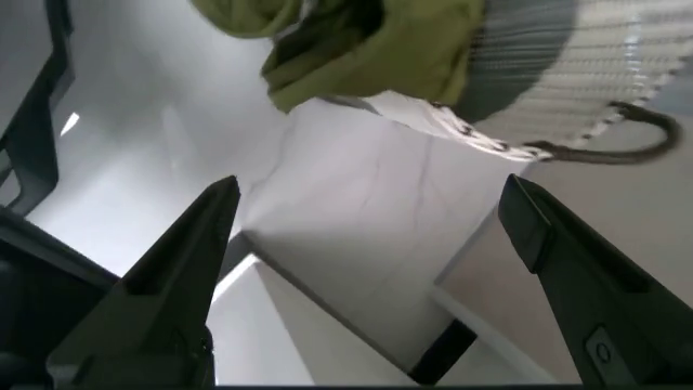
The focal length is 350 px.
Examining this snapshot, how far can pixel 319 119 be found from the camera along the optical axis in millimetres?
728

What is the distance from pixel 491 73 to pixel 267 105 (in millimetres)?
402

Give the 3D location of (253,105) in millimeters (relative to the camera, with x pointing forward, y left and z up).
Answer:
(654, 168, 169)

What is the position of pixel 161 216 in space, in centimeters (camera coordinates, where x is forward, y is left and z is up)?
(63.4, 33.2, -3.7)

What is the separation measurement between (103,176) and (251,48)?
0.330 m

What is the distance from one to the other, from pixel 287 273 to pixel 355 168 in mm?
291

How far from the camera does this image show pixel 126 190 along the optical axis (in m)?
0.591

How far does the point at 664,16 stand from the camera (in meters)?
0.446

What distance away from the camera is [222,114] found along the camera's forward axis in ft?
2.070

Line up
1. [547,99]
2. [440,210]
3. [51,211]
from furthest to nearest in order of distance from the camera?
1. [440,210]
2. [51,211]
3. [547,99]

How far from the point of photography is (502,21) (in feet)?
1.984

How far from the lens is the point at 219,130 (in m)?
0.637

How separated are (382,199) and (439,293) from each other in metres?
0.355

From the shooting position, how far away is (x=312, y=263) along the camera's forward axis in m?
0.841

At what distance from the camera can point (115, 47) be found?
0.523m

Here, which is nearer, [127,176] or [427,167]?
[127,176]

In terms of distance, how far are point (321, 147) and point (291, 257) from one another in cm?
26.0

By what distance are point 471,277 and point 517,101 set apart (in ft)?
2.103

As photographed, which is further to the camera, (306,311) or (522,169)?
(522,169)

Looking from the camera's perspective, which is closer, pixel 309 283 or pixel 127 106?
pixel 127 106

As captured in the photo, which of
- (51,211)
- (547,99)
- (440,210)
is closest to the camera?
(547,99)

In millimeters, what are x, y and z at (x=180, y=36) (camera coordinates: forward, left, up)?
(560, 265, 259)

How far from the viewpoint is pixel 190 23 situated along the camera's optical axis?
56.2cm
